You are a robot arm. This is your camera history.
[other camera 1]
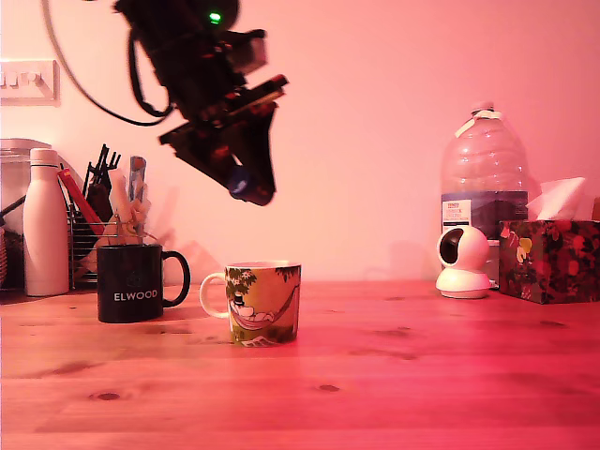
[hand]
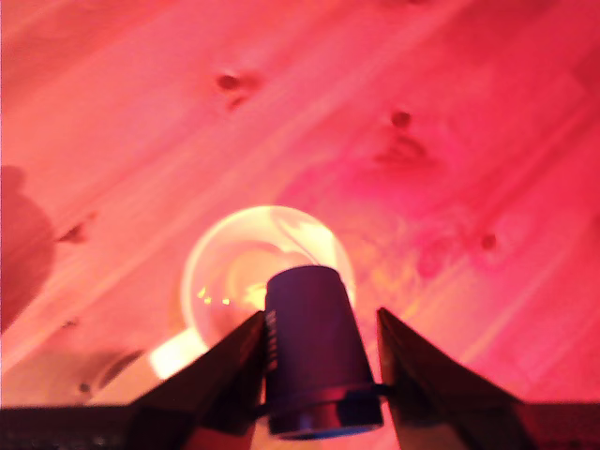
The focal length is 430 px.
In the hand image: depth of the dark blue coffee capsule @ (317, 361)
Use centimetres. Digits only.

10.2

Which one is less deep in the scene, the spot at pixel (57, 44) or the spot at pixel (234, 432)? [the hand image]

spot at pixel (234, 432)

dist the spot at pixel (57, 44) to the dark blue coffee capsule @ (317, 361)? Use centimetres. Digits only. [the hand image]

31.9

